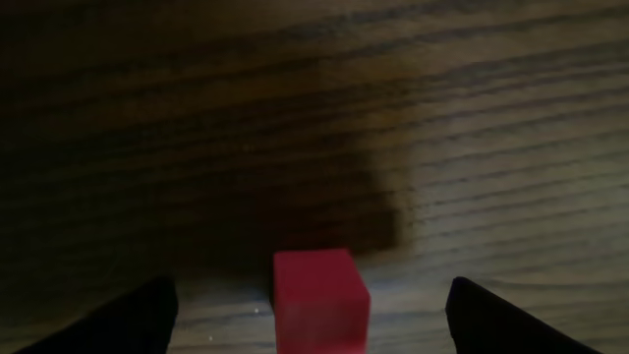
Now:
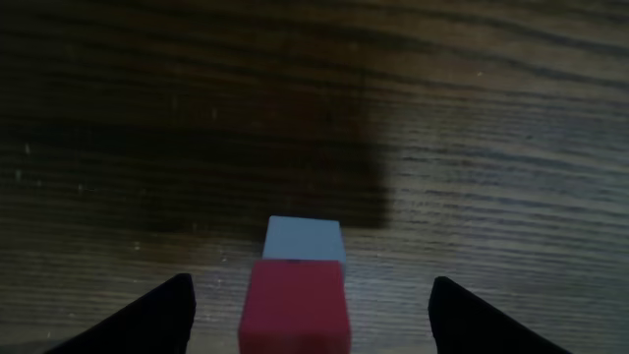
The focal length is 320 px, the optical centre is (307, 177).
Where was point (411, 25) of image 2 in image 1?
[613, 328]
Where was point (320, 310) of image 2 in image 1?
on the gripper
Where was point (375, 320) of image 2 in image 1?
out of view
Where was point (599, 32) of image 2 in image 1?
out of view
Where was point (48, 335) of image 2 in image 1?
out of view
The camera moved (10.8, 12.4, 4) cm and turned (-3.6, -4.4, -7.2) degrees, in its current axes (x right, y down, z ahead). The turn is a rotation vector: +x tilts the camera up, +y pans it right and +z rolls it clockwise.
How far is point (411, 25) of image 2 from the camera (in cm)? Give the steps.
Match in image 1: (613, 328)
Lens distortion: small
Corrected for the turn = (613, 328) rotated by (3.6, 4.4, 7.2) degrees = (631, 355)
Shift in y = 355 − 25 = 330 px
Pixels from centre = 355 − 177 = 178 px
Depth = (focal length × move down − pixels from centre × move ahead) ÷ shift = (320 × 12.4 − 178 × 4) ÷ 330 = (3968 − 712) ÷ 330 = 3256 ÷ 330 = 9.9 cm
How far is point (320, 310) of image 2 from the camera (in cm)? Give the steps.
Match in image 1: it moves with the camera, so can't triangulate
Depth by eye ≈ 7.9 cm
